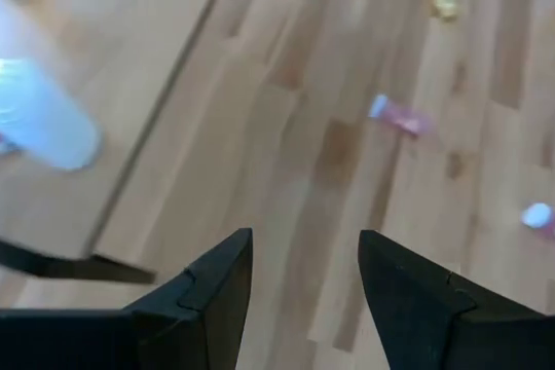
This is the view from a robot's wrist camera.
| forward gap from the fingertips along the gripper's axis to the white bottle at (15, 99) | 4.4 cm |
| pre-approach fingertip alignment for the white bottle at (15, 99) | 12.0 cm left and 4.3 cm up |
